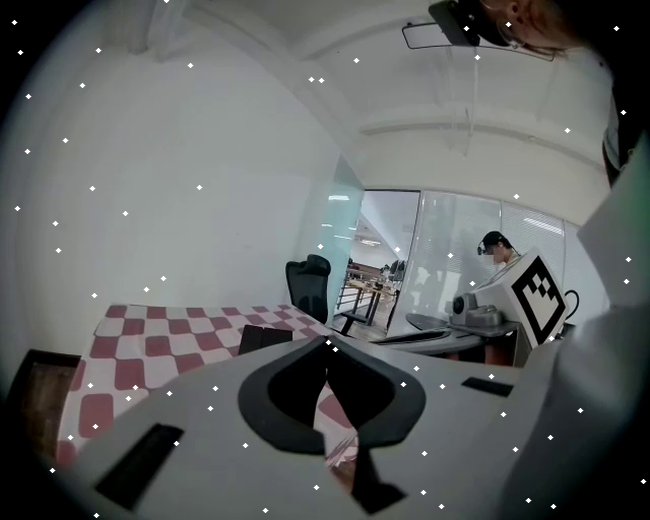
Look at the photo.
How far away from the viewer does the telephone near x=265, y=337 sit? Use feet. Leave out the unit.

1.0

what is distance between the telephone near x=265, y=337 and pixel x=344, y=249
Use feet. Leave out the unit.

6.6

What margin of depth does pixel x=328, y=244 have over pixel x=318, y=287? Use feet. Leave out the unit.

1.9

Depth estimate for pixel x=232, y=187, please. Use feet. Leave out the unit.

3.0

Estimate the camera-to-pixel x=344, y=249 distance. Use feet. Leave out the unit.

7.4

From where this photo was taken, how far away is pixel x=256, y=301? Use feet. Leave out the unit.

4.2

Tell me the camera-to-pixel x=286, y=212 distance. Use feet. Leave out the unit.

4.4

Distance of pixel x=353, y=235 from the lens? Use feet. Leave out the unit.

7.7

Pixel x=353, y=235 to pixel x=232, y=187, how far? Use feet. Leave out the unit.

6.0

